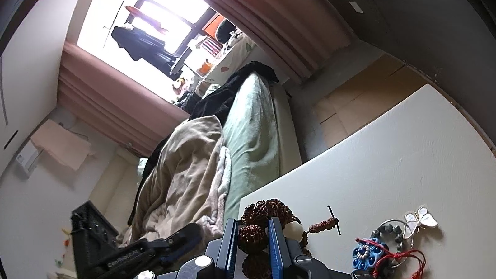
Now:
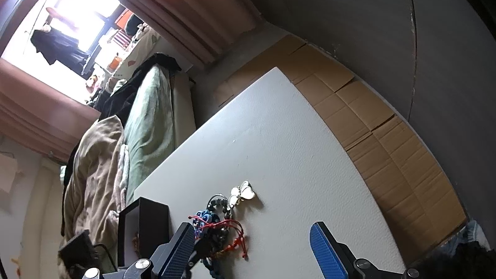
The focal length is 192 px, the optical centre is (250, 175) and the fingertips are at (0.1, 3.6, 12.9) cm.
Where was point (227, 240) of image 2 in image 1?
[395, 275]
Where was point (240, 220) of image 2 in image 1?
[421, 251]
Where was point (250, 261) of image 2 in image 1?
out of view
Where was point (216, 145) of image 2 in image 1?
[376, 160]
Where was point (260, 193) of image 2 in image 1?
[439, 222]
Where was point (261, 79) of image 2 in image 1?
[413, 97]
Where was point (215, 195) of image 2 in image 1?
[391, 219]
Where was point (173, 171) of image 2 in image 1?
[310, 184]
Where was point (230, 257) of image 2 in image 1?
out of view
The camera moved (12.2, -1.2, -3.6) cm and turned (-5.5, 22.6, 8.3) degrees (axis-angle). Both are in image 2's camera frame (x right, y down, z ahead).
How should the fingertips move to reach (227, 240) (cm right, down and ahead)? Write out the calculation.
Same point in image 1: (395, 275)
Lens distortion: too large to triangulate
Depth by eye ≈ 22.5 cm
Right of the camera ≈ -2.8 cm
Down from the camera ≈ 7.9 cm
From the fingertips = (right, down, depth) − fingertips = (-2.8, 7.9, 22.5) − (0.1, 3.6, 12.9) = (-2.9, 4.3, 9.6) cm
Is that point where the fingertips would close? no
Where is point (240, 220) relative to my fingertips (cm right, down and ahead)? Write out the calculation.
Same point in image 1: (421, 251)
Lens distortion: too large to triangulate
Depth by eye ≈ 22.5 cm
Right of the camera ≈ -1.3 cm
Down from the camera ≈ 5.4 cm
From the fingertips = (right, down, depth) − fingertips = (-1.3, 5.4, 22.5) − (0.1, 3.6, 12.9) = (-1.4, 1.8, 9.6) cm
Is that point where the fingertips would close? no
